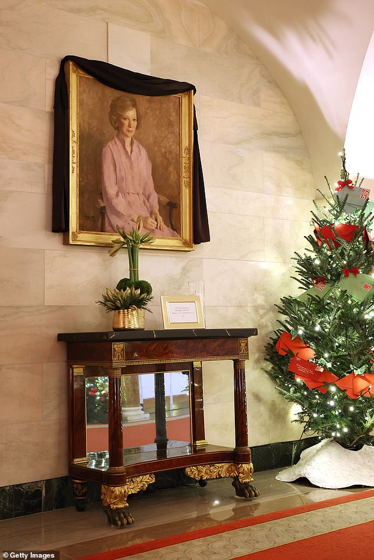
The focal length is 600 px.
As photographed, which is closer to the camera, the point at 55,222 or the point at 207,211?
the point at 55,222

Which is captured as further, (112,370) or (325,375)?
(325,375)

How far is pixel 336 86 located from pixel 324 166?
74 cm

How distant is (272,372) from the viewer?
4.92m

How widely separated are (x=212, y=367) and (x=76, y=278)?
4.29 feet

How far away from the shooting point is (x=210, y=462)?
12.7 feet

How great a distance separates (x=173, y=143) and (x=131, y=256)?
1.12m

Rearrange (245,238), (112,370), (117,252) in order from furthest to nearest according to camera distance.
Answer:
1. (245,238)
2. (117,252)
3. (112,370)

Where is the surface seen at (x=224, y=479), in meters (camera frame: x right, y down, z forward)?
(0.28, 1.50, 4.52)

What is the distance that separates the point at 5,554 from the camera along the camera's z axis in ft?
9.21

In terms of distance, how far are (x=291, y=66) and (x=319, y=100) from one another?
37 centimetres

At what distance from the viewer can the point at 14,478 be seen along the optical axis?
3715 mm

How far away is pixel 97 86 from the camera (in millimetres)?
4238

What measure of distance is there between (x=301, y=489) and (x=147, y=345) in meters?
1.55

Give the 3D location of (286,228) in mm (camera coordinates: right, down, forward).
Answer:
(870, -449, 5293)

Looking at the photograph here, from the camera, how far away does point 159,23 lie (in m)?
4.68

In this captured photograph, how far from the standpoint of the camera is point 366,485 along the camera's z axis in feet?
13.4

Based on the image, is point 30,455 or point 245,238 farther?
point 245,238

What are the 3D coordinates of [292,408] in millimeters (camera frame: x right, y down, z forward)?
(899, 1092, 5137)

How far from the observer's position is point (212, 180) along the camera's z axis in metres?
4.87

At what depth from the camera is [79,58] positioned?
411 cm

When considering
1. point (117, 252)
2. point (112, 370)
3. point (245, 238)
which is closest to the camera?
point (112, 370)

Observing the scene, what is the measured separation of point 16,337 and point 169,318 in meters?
0.97
